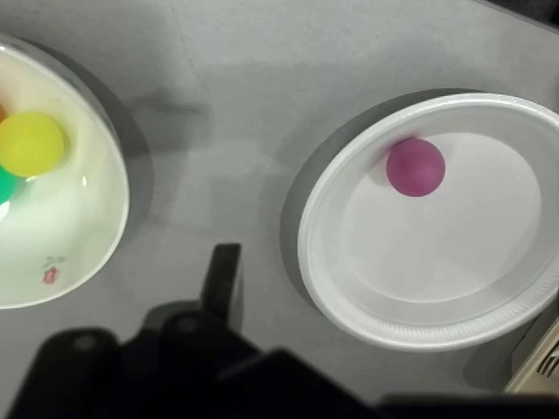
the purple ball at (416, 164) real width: 39 mm
